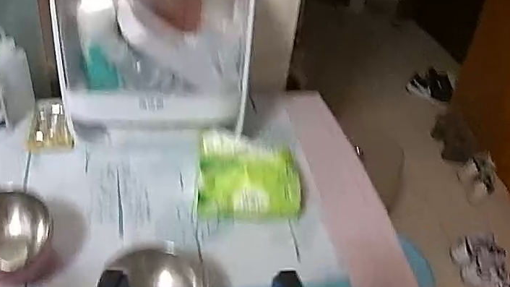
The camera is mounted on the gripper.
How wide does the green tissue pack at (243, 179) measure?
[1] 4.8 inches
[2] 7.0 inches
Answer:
[1] 4.8 inches
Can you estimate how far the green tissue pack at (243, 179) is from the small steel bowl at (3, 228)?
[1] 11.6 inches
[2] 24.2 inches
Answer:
[1] 11.6 inches
